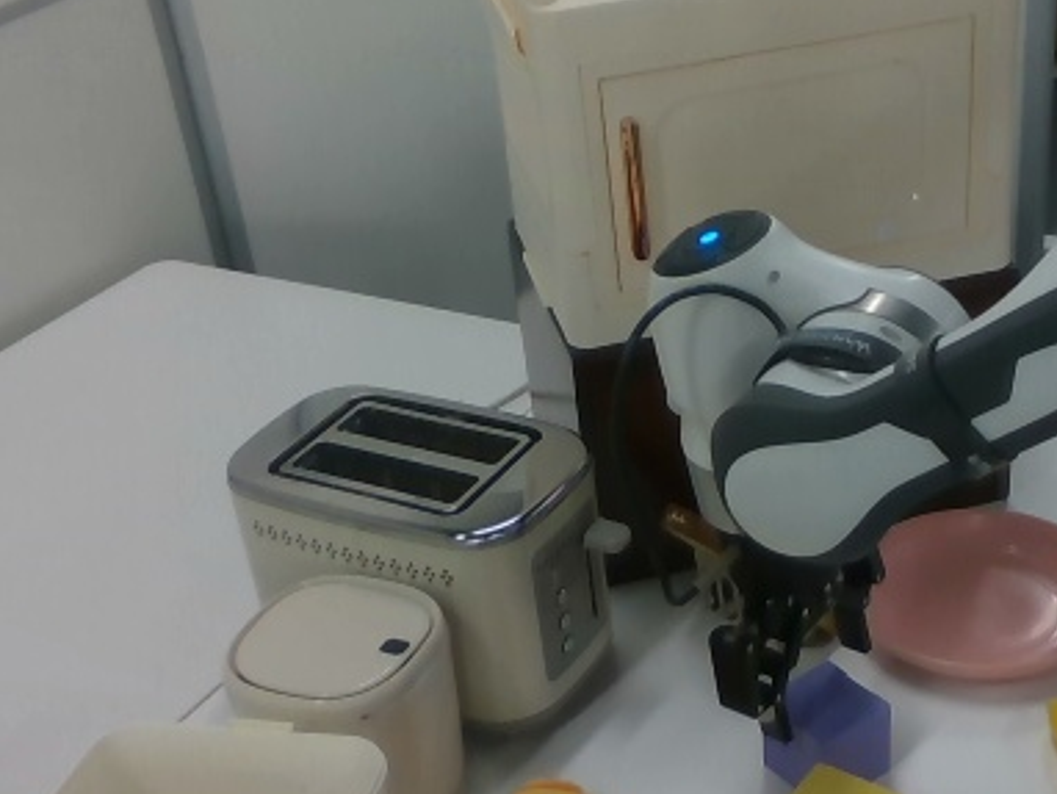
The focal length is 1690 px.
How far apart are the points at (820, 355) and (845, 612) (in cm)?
31.4
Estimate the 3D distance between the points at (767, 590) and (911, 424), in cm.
26.1
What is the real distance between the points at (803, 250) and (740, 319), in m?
0.049
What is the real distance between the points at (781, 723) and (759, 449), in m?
0.304
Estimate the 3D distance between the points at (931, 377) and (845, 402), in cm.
5.1
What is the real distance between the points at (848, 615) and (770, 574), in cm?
13.1
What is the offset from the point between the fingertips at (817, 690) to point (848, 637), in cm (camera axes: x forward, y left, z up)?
2.0, -2.2, 3.2
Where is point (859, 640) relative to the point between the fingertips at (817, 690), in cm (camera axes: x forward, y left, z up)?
1.4, -2.9, 3.1
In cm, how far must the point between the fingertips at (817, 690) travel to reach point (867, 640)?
4.8
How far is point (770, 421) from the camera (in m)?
0.808
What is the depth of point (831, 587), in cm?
104.9
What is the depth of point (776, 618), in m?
1.026
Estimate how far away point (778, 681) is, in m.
1.043
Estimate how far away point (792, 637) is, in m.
1.034
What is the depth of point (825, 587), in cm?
104.5
